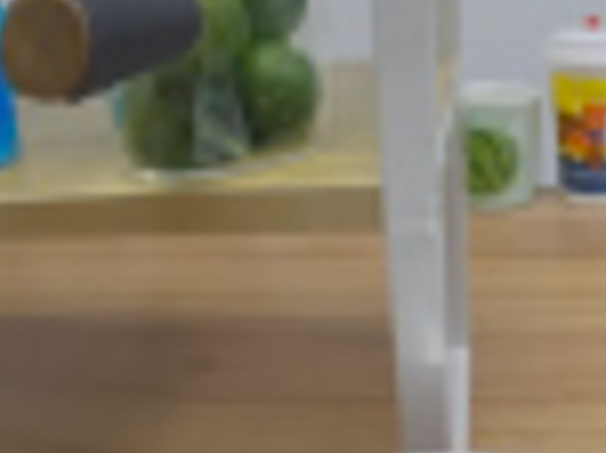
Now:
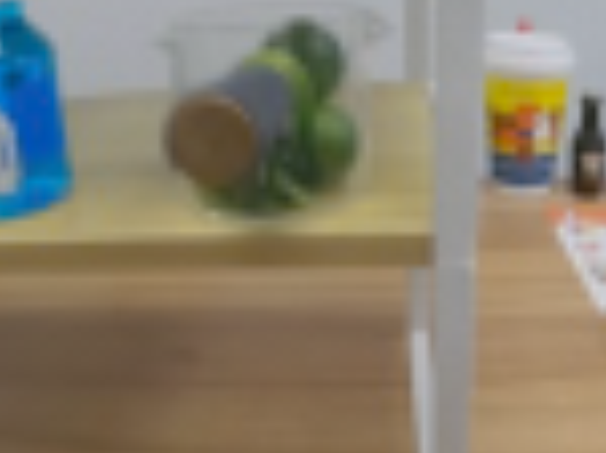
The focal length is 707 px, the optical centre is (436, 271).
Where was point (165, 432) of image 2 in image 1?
[165, 445]
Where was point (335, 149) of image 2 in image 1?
[281, 93]
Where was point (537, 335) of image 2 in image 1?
[596, 352]
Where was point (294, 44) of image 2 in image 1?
out of view
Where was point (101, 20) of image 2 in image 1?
hidden
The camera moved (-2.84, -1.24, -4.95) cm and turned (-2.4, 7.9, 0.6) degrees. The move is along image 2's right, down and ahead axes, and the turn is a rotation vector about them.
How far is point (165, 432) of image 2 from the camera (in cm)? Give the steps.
In image 1: (165, 445)
Lens distortion: too large to triangulate
Estimated depth ~ 34.6 cm
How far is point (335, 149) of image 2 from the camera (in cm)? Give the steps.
In image 1: (281, 93)
Lens distortion: too large to triangulate
Estimated depth ~ 19.6 cm
